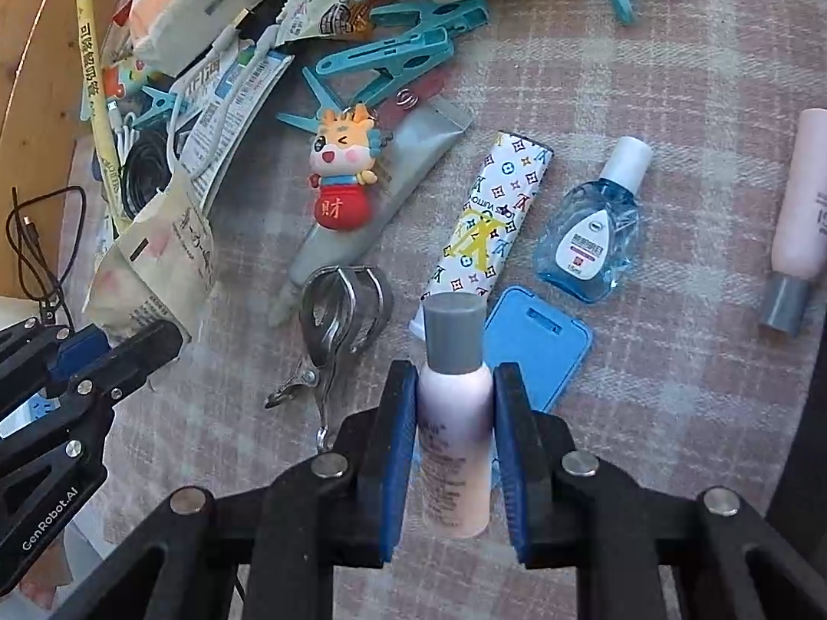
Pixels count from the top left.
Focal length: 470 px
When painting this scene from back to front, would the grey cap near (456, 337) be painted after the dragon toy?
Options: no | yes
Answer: yes
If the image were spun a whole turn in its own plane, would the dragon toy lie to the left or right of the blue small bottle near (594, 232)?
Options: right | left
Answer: left
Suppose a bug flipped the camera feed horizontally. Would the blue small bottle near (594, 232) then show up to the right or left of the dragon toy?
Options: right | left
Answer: left
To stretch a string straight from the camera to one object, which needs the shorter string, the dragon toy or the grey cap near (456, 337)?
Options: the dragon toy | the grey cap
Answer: the grey cap
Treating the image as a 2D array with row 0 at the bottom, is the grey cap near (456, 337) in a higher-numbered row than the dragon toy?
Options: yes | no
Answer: no
